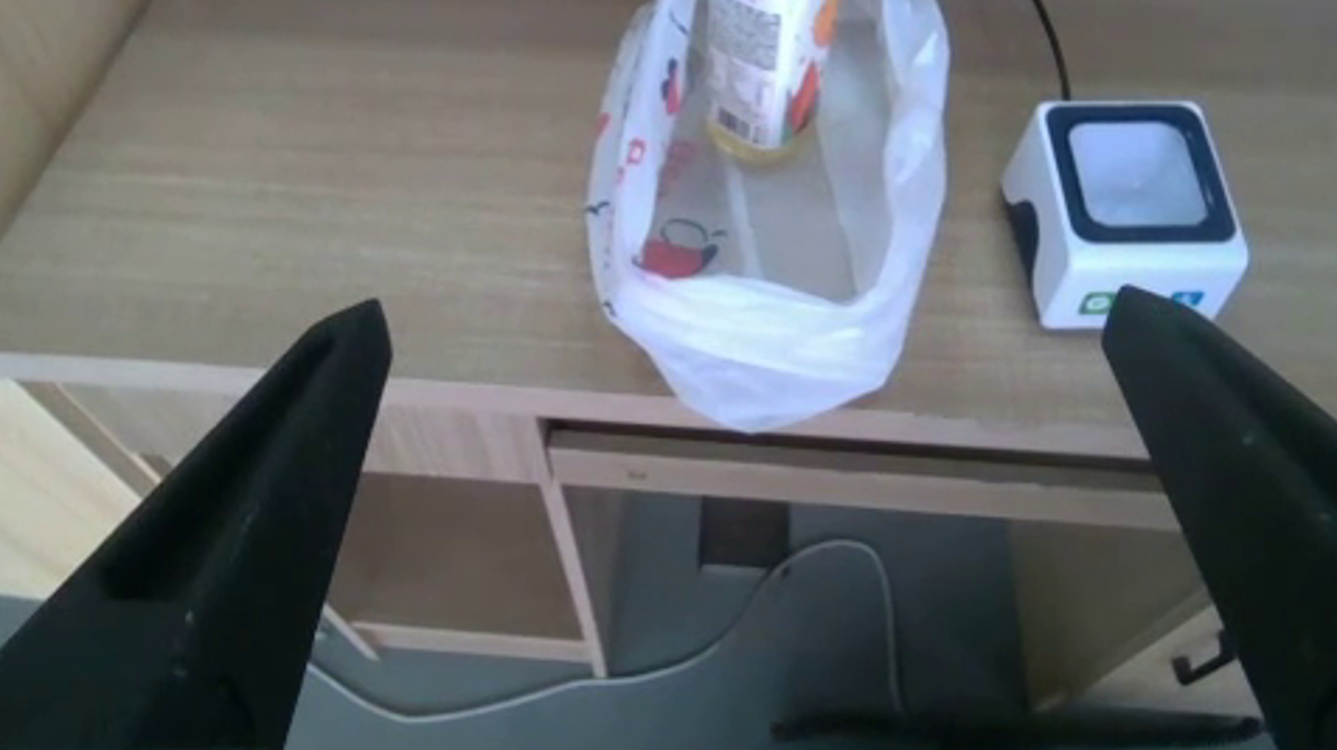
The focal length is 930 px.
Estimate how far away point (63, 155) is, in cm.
58.3
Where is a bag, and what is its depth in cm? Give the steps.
Position in the image: (759, 226)
Opposite edges: (595, 163), (946, 171)
Span in pixels = √((946 - 595)² + (171 - 163)²) = 351 px
Real span ≈ 19.1 cm
Distance from the camera = focal length · real span / span in pixels = 930 · 19.1 / 351 = 50.6 cm
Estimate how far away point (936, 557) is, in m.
1.18
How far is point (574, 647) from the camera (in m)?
1.04
